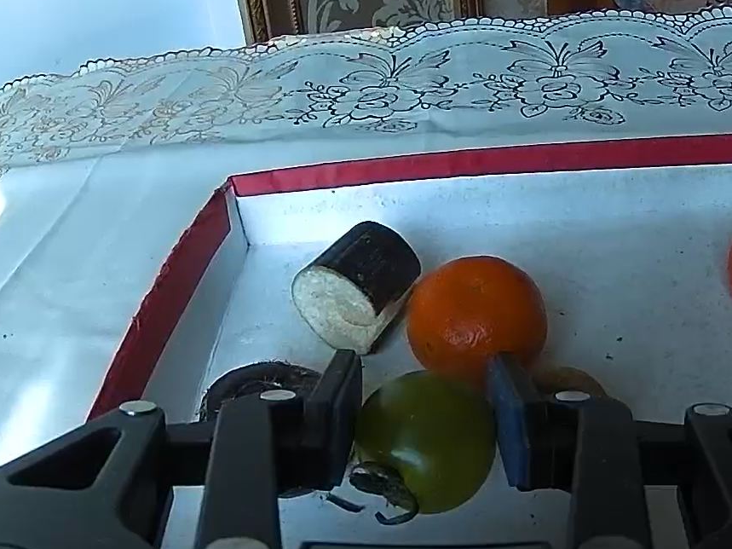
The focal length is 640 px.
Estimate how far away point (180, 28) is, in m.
0.74
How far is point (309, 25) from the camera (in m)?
0.82
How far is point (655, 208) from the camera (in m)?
0.27
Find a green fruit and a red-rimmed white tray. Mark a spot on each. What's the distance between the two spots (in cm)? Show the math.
Green fruit: pixel (424, 424), depth ≈ 12.8 cm
Red-rimmed white tray: pixel (624, 232), depth ≈ 25.8 cm
Offset in the image plane ≈ 9.1 cm
Depth offset = 25.8 - 12.8 = 13.0 cm
Total distance = √(offset in the image plane² + depth offset²) = √(9.1² + 13.0²) = 15.9 cm
